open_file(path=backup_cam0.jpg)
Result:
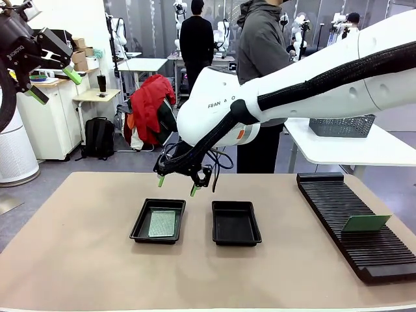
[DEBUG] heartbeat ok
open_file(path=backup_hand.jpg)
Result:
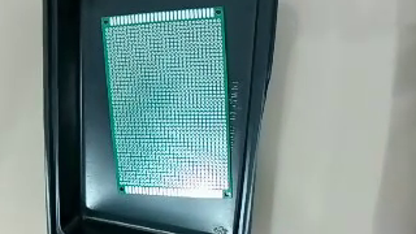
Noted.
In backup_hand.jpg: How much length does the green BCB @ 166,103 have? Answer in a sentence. It's 12.0 cm long.
